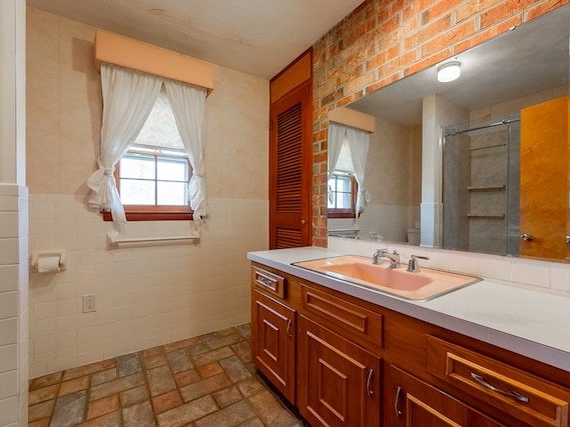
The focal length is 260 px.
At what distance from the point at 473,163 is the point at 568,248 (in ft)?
1.59

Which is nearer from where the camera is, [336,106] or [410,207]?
[410,207]

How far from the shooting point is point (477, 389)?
73 centimetres

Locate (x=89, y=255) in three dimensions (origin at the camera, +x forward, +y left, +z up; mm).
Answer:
(1899, 1455, -312)

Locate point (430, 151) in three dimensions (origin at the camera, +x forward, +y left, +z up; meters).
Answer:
(1.44, -0.78, 0.34)

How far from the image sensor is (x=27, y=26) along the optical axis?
1699 mm

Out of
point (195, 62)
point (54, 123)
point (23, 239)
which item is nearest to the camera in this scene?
point (23, 239)

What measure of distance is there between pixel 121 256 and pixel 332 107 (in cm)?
201

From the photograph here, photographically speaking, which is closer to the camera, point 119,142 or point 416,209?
point 416,209

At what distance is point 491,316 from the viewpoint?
780 mm

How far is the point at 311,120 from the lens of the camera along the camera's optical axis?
2.20 meters

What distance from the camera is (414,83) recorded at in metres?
1.48

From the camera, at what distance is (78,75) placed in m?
1.85

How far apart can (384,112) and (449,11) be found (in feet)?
1.76

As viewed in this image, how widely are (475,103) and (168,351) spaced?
8.53ft

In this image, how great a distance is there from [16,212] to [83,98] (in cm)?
116

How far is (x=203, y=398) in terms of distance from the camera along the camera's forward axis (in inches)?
62.1

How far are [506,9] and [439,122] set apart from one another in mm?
484

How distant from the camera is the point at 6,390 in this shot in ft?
3.54

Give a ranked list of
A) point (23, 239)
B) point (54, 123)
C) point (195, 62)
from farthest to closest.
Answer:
point (195, 62) → point (54, 123) → point (23, 239)

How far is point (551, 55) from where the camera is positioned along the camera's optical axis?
3.42 ft

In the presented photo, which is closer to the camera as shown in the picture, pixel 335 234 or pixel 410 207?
pixel 410 207

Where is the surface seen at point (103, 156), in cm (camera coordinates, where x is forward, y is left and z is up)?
(188, 134, 42)
